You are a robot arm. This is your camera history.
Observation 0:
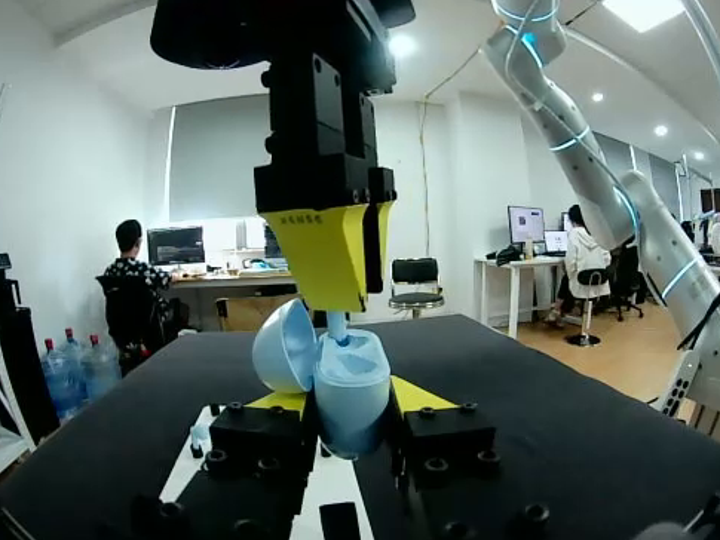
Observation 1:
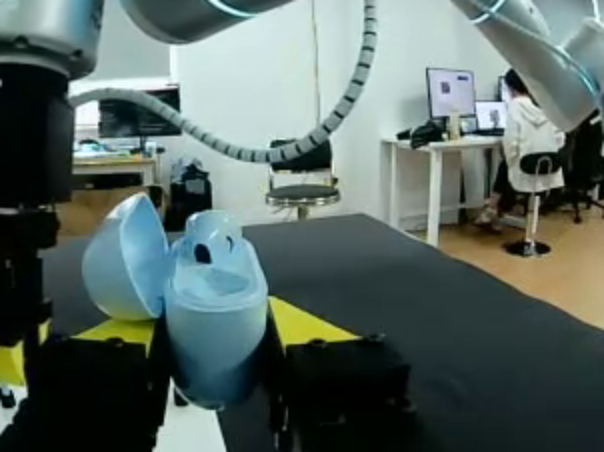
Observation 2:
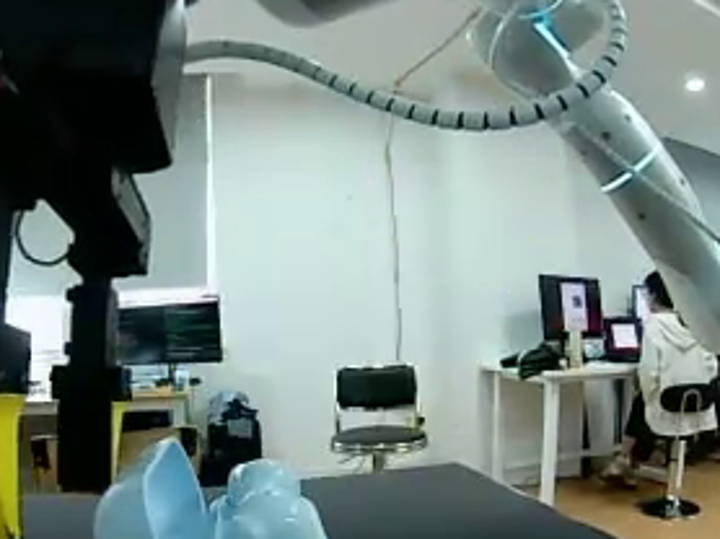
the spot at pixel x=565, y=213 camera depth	11 ft
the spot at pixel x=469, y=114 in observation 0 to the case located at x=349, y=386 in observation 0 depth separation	9 ft
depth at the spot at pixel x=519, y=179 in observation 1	8 ft
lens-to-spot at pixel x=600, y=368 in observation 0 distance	5 ft
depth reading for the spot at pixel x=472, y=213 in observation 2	10 ft
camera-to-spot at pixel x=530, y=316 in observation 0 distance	10 ft
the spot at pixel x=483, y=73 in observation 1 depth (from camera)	10 ft
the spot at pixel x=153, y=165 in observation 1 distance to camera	7 ft
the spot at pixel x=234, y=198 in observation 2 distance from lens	10 ft
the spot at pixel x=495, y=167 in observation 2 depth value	10 ft
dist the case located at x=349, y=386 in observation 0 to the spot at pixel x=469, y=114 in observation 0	11 ft
